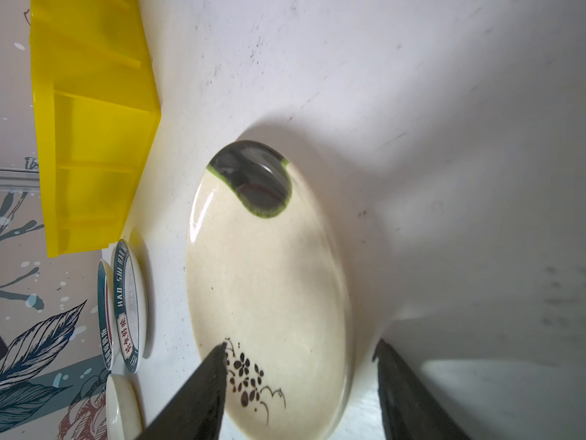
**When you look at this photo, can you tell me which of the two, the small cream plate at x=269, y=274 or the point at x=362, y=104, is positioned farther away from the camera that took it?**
It would be the small cream plate at x=269, y=274.

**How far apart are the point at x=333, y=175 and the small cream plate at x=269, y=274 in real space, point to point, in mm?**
About 64 millimeters.

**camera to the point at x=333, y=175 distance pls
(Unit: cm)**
About 10.7 centimeters from the camera.

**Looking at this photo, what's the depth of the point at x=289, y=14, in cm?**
Roughly 12.3 centimeters from the viewpoint.

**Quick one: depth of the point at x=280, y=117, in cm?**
That's 13.0 centimeters.

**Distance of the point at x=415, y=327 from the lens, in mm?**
Somewhere near 86 millimeters.

